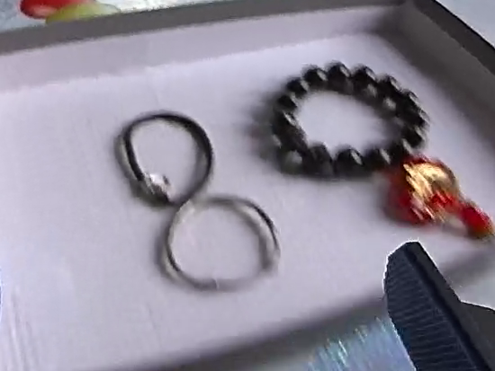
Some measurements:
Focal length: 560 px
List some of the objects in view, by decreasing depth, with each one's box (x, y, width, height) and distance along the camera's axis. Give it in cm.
- black bead bracelet: [271, 62, 157, 115]; 25.5 cm
- silver bangle: [163, 195, 117, 97]; 23.6 cm

